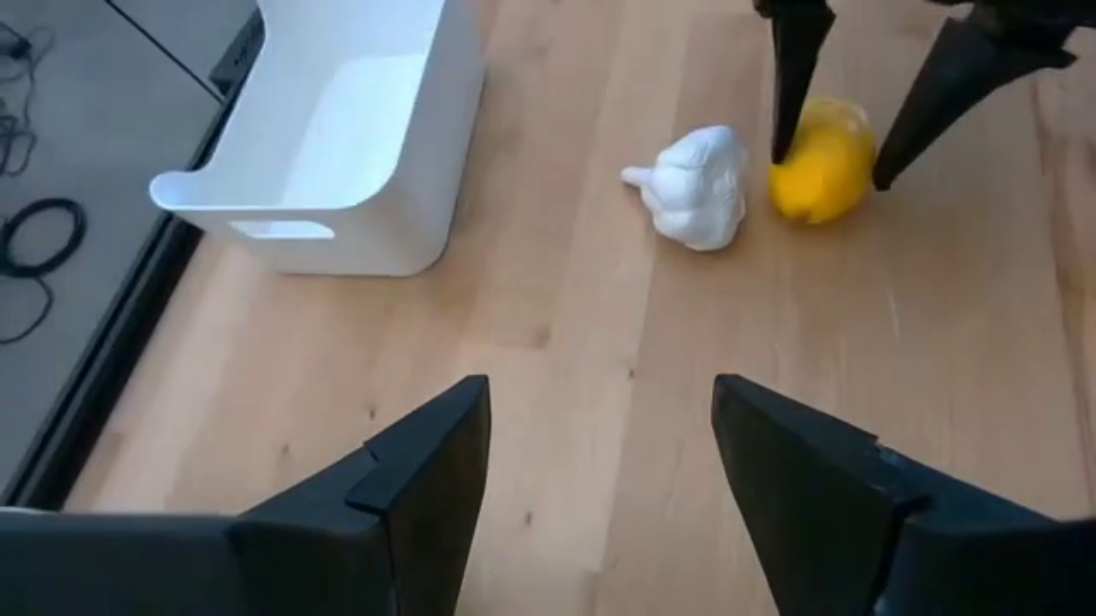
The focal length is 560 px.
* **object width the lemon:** 4 cm.
